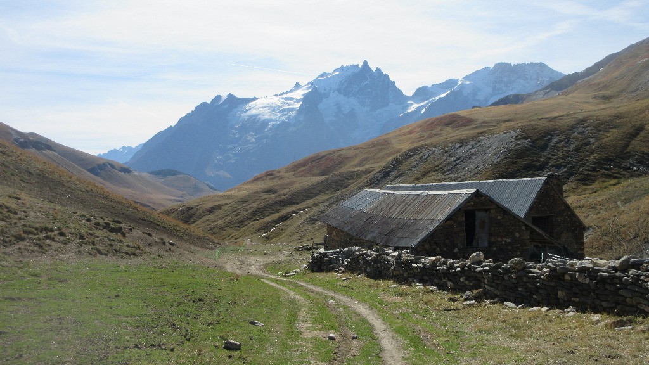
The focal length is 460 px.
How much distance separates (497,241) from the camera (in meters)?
27.8

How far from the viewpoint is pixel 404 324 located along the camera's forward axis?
52.8 feet

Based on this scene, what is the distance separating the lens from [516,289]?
16844 millimetres

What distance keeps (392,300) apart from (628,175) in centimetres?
5392

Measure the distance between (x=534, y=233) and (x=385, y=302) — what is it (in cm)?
1443

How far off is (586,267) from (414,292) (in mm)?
8014

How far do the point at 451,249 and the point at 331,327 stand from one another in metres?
13.3

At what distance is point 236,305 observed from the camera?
694 inches

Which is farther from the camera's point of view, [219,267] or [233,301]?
[219,267]

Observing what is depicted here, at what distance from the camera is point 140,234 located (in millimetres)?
37938

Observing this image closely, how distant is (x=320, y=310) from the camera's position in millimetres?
18234

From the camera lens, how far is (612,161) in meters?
64.8

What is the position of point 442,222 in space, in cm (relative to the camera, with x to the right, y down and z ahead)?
(662, 227, 2617)

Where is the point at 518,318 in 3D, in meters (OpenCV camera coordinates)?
(6.19, 4.33, 14.80)

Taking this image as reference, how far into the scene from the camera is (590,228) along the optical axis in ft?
136

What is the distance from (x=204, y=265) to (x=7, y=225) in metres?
12.9

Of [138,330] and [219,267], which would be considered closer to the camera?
[138,330]

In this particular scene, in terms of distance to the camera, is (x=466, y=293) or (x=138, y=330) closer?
(x=138, y=330)

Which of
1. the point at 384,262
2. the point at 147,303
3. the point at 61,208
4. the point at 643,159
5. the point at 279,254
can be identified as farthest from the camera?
the point at 643,159

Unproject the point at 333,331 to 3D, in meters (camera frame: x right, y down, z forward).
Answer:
(0.27, 4.79, 14.92)

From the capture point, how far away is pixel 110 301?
48.2ft

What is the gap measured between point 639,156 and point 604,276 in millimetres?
62701

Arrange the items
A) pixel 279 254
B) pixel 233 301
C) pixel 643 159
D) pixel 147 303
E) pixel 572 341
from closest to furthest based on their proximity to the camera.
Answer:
pixel 572 341
pixel 147 303
pixel 233 301
pixel 279 254
pixel 643 159
